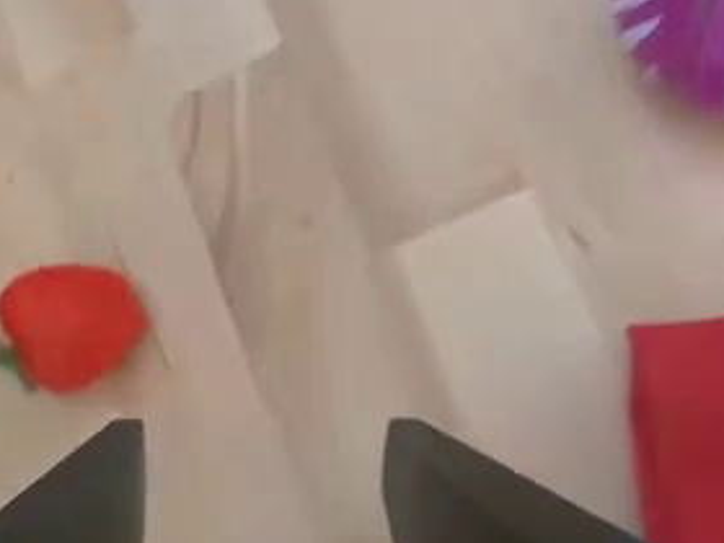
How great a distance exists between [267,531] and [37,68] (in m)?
0.19

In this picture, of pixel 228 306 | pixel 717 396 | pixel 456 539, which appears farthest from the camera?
pixel 228 306

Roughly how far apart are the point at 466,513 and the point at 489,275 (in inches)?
6.35

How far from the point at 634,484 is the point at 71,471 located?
6.74 inches

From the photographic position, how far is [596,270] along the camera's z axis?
0.780ft

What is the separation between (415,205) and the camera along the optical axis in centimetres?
25.3

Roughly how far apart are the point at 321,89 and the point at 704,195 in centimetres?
11.1

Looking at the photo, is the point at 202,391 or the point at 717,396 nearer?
the point at 717,396

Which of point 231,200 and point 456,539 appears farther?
point 231,200

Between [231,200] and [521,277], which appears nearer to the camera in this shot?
[521,277]

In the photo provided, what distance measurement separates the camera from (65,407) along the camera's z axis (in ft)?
0.84

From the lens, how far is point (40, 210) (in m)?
0.28

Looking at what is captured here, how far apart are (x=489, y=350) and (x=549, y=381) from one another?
0.02 m

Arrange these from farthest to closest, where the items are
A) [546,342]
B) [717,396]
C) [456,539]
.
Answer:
[546,342] > [717,396] > [456,539]

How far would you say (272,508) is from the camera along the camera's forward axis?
0.24 metres

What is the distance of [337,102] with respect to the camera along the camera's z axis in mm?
267

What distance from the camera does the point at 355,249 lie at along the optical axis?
252 mm

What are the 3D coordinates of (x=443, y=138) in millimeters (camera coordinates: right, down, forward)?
(22, -39, 256)

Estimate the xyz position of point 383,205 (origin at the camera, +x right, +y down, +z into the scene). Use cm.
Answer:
(0.5, -1.9, 25.4)

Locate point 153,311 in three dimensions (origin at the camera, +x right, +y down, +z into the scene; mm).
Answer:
(-66, 13, 260)

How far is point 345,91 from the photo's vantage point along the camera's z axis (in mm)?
267

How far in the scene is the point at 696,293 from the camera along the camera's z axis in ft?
0.76

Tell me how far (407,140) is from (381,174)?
1.2 centimetres
